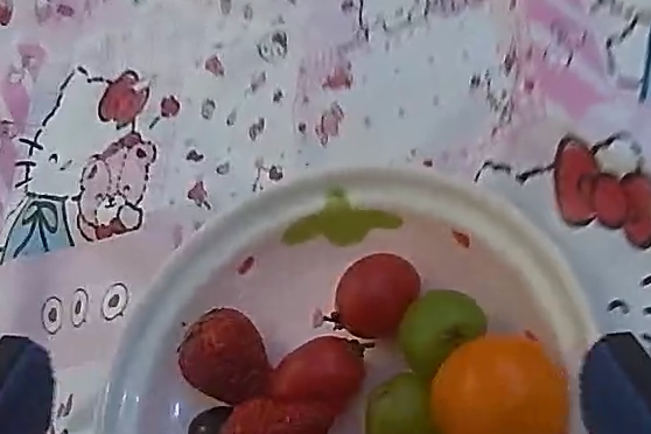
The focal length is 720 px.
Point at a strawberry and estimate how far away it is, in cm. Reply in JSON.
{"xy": [218, 357], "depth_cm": 26.4}
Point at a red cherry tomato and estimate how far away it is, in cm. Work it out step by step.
Position in the image: (375, 294)
Endpoints: (351, 332), (398, 255)
Size in pixels = sqrt((398 - 351)^2 + (332 - 255)^2) = 90 px
Physical size: about 3.3 cm
Depth = focal length * physical size / size in pixels = 720 * 3.3 / 90 = 26.4 cm
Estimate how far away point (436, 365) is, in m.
0.225
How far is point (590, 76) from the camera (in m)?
0.258
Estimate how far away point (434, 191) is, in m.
0.267
